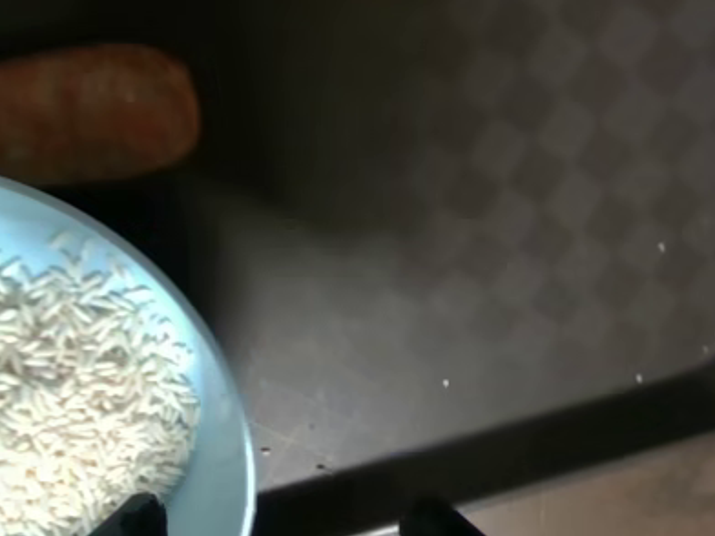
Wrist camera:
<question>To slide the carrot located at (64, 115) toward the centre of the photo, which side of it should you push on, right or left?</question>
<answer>left</answer>
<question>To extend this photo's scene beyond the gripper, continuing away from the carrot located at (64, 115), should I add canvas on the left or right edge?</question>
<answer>right</answer>
